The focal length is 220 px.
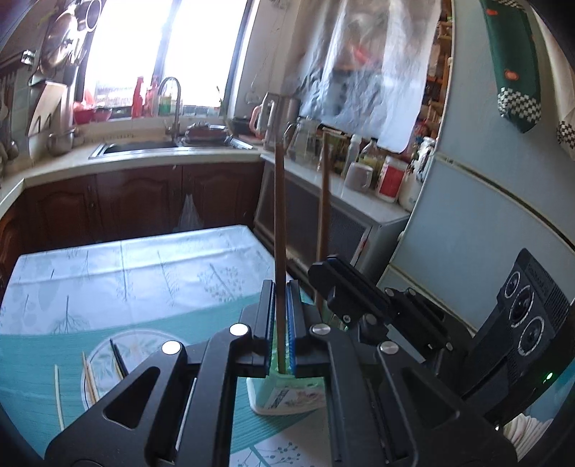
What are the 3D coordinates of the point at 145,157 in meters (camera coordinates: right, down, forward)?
(-0.501, -0.255, 0.675)

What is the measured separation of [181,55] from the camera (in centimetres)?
99.3

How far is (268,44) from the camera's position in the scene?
109.9cm

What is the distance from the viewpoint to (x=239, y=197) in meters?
1.005

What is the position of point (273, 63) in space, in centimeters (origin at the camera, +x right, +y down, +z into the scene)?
(-5.4, -109.3, 119.6)

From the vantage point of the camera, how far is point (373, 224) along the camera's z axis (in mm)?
559

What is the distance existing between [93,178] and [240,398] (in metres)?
0.823

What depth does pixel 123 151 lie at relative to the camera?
793 millimetres

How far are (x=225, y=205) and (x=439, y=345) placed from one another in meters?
0.968

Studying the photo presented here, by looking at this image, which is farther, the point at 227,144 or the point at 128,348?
the point at 227,144

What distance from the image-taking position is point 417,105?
2.136 ft

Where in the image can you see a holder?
[287,395]

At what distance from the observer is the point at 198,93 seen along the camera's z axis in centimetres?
118.9

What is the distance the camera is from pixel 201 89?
118.9 centimetres

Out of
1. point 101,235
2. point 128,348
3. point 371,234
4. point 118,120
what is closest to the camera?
point 128,348

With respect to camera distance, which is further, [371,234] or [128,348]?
[371,234]

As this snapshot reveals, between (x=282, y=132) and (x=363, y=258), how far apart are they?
0.710m

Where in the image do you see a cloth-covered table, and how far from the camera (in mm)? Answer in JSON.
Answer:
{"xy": [125, 265], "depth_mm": 372}

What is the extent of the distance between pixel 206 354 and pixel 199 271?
38.5cm
